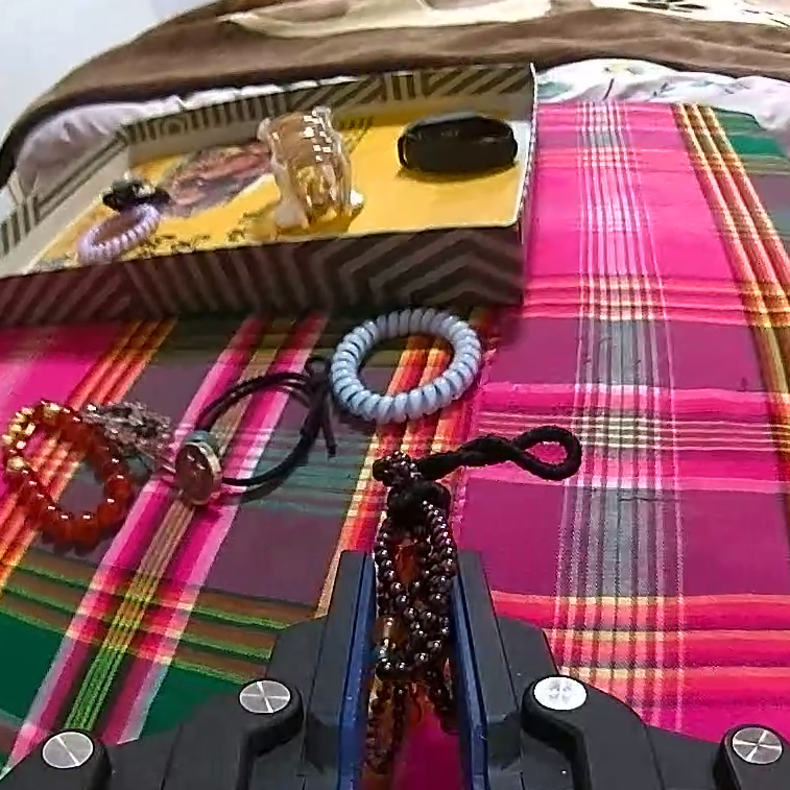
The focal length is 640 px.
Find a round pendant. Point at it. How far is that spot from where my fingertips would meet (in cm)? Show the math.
Where the fingertips would meet: pixel (408, 587), depth ≈ 12.9 cm
Round pendant: pixel (196, 460), depth ≈ 19.4 cm
Ahead = object depth - fingertip depth = 19.4 - 12.9 = 6.5 cm
Right of the fingertips ≈ -6.6 cm
Down from the fingertips ≈ -2.1 cm
Straight-line distance = √(ahead² + right² + down²) = √(6.5² + (-6.6)² + (-2.1)²) = 9.5 cm
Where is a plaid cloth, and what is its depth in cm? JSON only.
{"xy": [770, 541], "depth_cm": 15.3}
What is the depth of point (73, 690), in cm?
15.3
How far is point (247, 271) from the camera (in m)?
0.253
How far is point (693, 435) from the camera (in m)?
0.184
